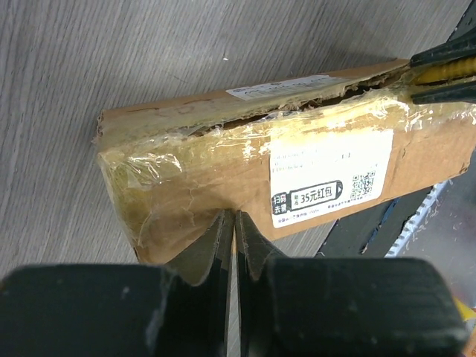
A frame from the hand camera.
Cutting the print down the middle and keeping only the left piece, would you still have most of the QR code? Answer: no
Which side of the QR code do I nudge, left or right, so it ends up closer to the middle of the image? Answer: right
